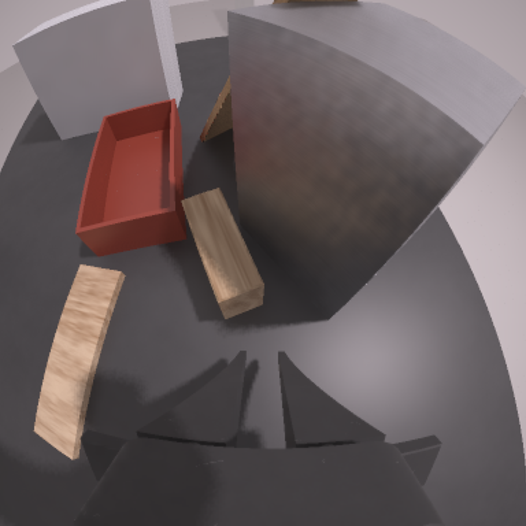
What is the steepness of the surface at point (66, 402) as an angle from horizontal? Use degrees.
10
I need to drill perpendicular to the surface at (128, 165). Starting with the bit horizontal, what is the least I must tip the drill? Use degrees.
90
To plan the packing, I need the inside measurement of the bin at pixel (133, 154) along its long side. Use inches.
5.9
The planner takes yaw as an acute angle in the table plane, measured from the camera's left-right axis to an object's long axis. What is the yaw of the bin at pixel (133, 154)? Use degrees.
78
